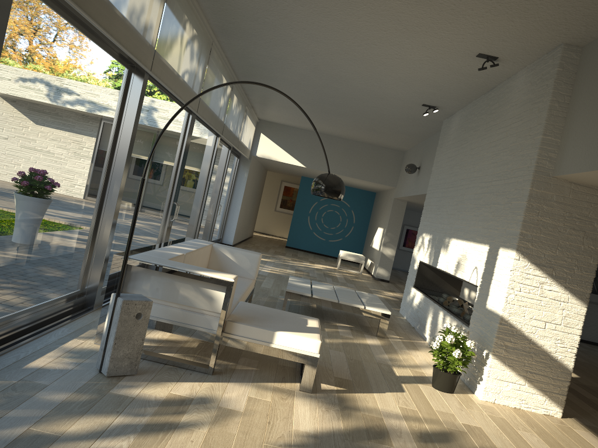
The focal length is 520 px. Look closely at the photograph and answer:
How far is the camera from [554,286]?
431 cm

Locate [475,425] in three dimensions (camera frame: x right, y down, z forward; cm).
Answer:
(125, 148, 368)

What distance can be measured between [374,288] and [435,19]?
22.1ft

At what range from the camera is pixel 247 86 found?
874 cm

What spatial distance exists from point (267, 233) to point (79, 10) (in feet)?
53.9

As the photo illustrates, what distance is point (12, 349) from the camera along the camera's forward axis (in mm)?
3169

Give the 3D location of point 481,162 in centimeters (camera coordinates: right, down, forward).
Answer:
(201, -60, 570)

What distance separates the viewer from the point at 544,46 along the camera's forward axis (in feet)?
14.5

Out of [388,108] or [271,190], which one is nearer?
[388,108]

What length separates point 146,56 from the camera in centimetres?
426

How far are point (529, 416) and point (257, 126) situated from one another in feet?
29.9

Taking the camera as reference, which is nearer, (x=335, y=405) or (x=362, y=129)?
(x=335, y=405)

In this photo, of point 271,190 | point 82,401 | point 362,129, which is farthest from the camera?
point 271,190

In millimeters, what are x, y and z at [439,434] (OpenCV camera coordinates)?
(913, 1412, 3366)

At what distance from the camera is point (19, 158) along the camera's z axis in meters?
3.05

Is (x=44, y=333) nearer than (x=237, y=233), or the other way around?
(x=44, y=333)

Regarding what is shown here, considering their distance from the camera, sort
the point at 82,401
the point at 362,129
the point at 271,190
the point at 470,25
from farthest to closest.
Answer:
the point at 271,190
the point at 362,129
the point at 470,25
the point at 82,401

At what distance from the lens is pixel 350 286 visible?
390 inches

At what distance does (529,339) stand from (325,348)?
5.84ft

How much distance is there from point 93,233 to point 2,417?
219 centimetres

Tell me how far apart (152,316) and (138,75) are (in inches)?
81.6

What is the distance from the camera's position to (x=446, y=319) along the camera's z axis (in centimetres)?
570

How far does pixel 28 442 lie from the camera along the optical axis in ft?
7.27
